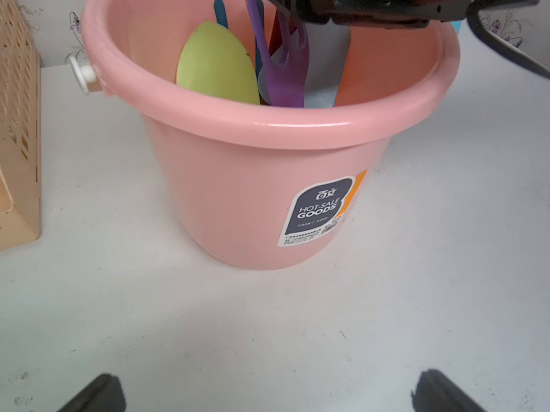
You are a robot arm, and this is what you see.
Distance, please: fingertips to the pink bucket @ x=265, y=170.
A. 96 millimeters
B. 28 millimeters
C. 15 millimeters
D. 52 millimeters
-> A
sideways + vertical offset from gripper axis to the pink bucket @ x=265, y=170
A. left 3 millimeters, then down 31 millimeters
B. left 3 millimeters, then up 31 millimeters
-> B
